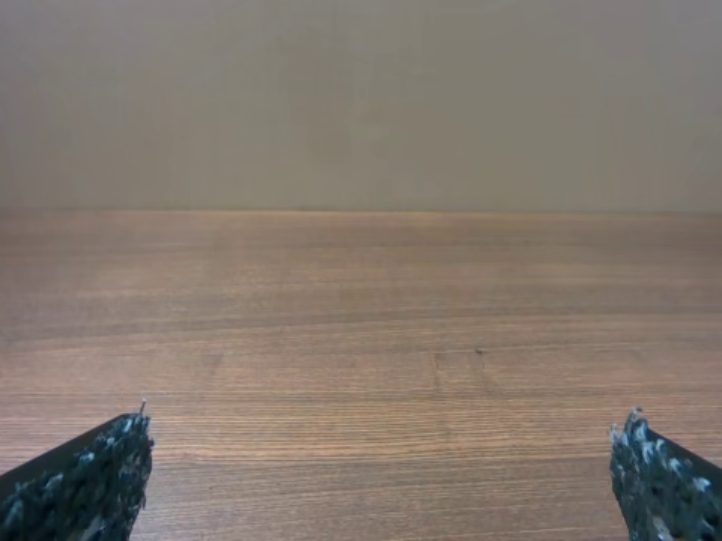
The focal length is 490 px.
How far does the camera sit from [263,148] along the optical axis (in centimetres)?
58.7

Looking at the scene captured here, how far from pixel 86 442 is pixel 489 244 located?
1.663ft

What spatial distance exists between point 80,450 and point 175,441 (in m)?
0.253

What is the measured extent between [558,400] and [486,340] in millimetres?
77

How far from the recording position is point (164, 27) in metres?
0.522

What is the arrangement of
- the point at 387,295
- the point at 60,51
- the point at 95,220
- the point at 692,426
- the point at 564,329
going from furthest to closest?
the point at 95,220 > the point at 60,51 > the point at 387,295 > the point at 564,329 > the point at 692,426

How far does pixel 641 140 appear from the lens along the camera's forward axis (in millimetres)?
584

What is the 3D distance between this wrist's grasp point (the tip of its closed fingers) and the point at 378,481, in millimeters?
207

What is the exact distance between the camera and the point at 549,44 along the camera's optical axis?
530mm

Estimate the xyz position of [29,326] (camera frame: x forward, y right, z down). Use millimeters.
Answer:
(406, -267, 46)

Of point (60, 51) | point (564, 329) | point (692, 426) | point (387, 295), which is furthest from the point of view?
point (60, 51)

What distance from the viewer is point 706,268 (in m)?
0.505

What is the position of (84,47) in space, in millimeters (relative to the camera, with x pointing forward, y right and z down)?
(531, -292, -237)

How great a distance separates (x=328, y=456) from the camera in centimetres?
29.8

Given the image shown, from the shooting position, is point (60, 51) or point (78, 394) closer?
point (78, 394)

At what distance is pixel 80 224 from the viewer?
0.571 m

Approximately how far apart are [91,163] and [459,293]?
18.08 inches

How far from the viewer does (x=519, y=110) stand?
566 mm

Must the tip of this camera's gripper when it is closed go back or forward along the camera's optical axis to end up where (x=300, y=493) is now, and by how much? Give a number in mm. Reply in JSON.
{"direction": "forward", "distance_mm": 181}

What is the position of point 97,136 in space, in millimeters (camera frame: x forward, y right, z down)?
(577, -303, -155)

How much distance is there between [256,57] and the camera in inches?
21.17

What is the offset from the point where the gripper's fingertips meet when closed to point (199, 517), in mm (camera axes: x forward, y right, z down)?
(168, -90, 98)

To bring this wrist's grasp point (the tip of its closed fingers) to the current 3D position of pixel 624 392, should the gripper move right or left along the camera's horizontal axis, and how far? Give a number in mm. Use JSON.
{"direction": "right", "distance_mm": 188}

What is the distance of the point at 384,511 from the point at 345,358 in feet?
0.427

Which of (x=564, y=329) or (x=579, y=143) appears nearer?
(x=564, y=329)

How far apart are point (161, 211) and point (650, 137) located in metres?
0.609
